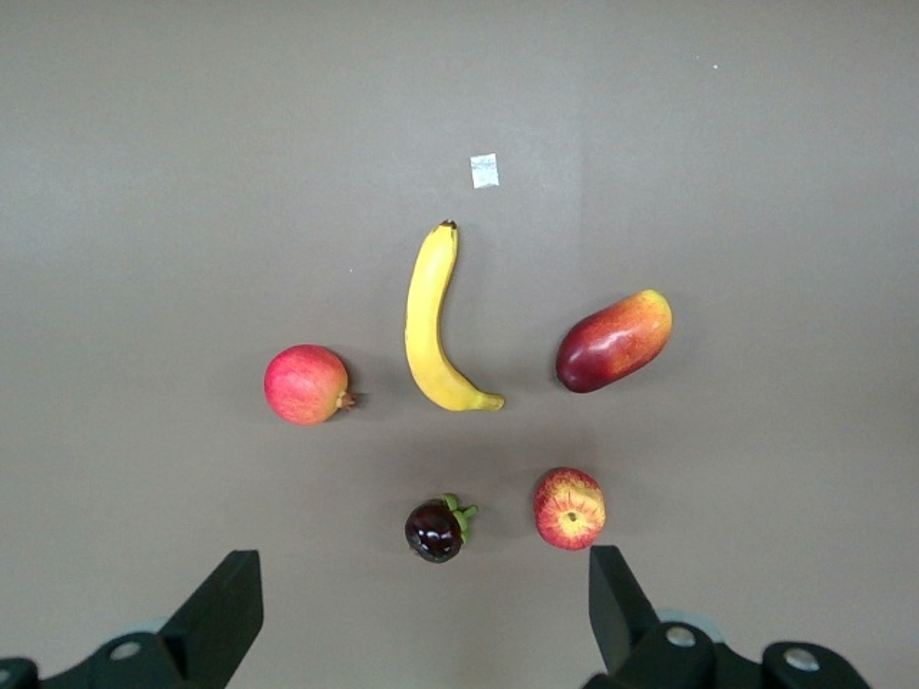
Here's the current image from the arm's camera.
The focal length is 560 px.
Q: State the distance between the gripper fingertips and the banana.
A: About 37.8 centimeters
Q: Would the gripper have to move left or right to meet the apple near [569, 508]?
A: Right
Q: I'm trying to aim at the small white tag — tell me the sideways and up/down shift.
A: Right 2.8 centimeters / up 20.7 centimeters
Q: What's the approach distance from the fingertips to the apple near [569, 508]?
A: About 34.9 centimeters
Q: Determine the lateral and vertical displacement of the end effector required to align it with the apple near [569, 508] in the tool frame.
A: Right 10.8 centimeters / down 11.7 centimeters
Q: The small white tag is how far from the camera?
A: About 52.9 centimeters
